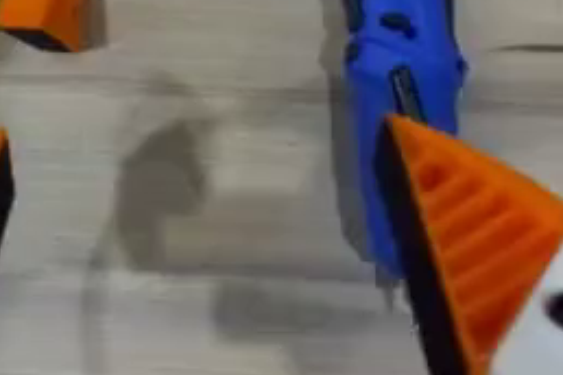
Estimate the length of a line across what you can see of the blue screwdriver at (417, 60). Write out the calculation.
Real size: about 5.4 cm
Endpoints: (346, 66), (464, 57)
Size in the image = sqrt((464 - 346)^2 + (66 - 57)^2) = 118 px
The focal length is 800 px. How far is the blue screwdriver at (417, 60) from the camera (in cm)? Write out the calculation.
Distance from the camera = focal length * real size / size in the image = 800 * 5.4 / 118 = 36.6 cm
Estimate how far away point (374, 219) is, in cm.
36.4
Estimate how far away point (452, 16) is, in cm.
37.2
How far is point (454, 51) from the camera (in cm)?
36.8
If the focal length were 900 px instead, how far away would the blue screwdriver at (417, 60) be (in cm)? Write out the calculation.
Distance from the camera = focal length * real size / size in the image = 900 * 5.4 / 118 = 41.2 cm
